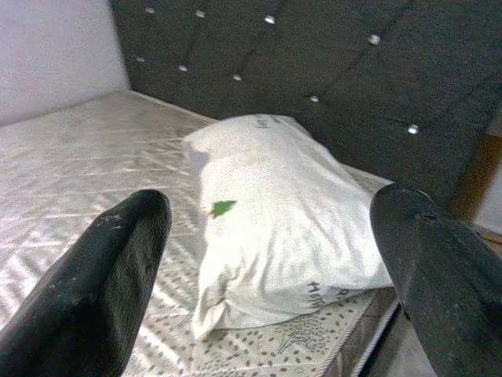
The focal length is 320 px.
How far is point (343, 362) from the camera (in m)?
0.481
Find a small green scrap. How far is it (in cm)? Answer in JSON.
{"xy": [223, 207], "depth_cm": 54.5}
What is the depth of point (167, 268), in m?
0.605
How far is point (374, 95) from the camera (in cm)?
77.0
